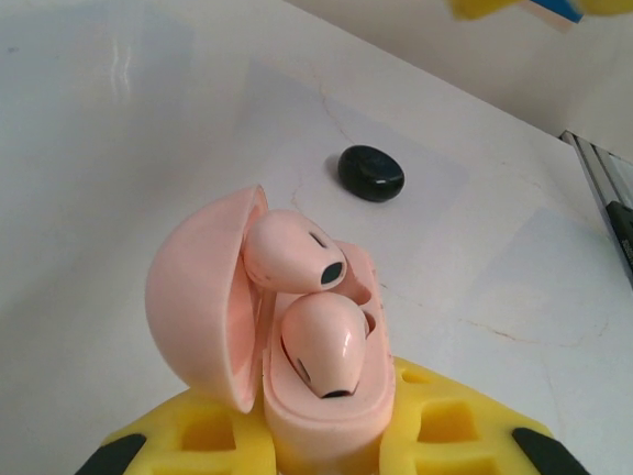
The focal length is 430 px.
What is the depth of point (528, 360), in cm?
24.0
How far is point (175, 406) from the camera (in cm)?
6.8
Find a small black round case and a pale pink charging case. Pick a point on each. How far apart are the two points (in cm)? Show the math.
Small black round case: at (370, 174), depth ≈ 29.2 cm
Pale pink charging case: at (332, 407), depth ≈ 5.9 cm
Offset in the image plane ≈ 6.7 cm
Depth offset = 29.2 - 5.9 = 23.3 cm
Distance = sqrt(offset in the image plane^2 + depth offset^2) = sqrt(6.7^2 + 23.3^2) = 24.2 cm
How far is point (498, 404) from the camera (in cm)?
6.7
